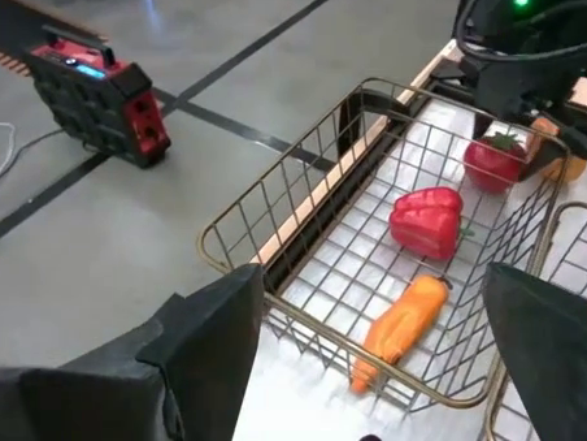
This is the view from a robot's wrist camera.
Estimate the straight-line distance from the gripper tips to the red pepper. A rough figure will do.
about 12 inches
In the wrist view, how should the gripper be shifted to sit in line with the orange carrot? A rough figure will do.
2 inches right and 6 inches down
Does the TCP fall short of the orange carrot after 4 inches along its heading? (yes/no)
yes
